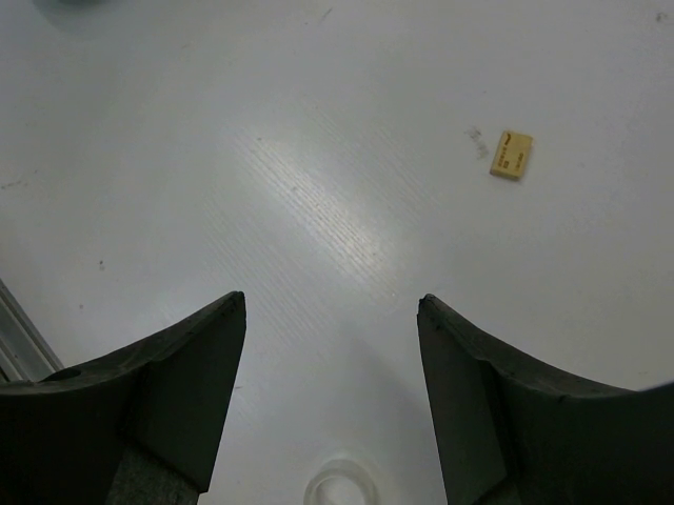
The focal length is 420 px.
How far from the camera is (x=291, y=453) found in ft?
1.049

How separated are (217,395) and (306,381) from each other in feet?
0.707

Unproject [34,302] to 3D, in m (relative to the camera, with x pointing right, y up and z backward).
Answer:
(-0.283, -0.048, -0.371)

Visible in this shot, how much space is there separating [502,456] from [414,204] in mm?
271

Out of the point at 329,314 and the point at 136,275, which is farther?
the point at 136,275

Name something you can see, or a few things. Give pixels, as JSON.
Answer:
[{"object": "tape ring", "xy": [339, 486]}]

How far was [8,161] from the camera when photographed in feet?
1.289

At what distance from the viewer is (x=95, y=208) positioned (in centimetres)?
37.2

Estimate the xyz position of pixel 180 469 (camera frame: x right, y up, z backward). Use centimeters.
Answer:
(-3.8, -5.0, -9.3)

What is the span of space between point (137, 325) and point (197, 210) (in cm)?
11.1

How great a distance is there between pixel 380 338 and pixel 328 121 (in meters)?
0.184

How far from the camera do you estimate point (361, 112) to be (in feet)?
1.131

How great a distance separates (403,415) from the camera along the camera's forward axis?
0.311 metres

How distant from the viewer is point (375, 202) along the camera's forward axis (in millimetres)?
334

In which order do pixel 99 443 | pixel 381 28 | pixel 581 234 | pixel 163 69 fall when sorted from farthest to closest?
pixel 163 69 > pixel 381 28 > pixel 581 234 > pixel 99 443

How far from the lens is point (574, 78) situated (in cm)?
32.1

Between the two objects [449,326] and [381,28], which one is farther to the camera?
[381,28]

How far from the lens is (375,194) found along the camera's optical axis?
0.335m
